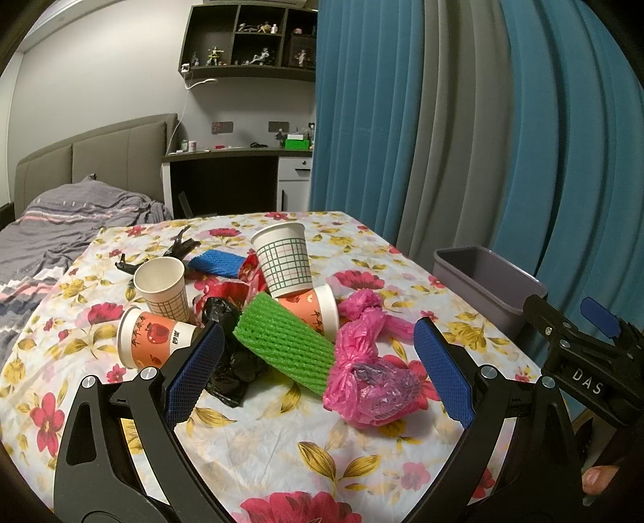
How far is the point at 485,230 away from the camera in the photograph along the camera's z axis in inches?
21.04

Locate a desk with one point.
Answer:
(238, 161)

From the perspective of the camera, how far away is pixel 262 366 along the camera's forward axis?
222 mm

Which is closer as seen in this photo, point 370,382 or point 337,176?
point 370,382

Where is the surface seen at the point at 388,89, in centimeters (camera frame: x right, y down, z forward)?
(24.6, -59.3, 70.2)

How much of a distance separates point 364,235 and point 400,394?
50.0cm

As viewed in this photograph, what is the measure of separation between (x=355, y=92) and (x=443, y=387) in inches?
45.18

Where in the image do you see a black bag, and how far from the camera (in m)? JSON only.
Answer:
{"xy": [232, 362], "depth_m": 0.200}

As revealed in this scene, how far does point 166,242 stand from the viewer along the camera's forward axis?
49.9 centimetres

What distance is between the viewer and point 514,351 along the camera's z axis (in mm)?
266

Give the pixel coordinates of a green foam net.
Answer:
[288, 346]

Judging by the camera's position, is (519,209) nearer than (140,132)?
Yes

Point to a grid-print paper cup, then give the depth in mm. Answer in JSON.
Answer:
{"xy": [286, 258], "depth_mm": 272}

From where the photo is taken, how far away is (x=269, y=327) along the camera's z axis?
8.23 inches

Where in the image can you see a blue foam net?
[217,262]

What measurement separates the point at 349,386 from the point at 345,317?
0.149m

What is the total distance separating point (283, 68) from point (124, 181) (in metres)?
1.356

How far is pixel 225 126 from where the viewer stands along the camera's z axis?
1634 mm

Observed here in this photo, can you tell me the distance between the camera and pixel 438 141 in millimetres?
546

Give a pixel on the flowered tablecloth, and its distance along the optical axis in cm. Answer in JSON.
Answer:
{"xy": [258, 443], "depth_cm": 16.3}

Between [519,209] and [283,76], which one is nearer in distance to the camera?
[519,209]

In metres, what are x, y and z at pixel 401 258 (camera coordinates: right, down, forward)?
(0.182, 0.004, 0.526)

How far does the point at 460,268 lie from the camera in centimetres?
53.1
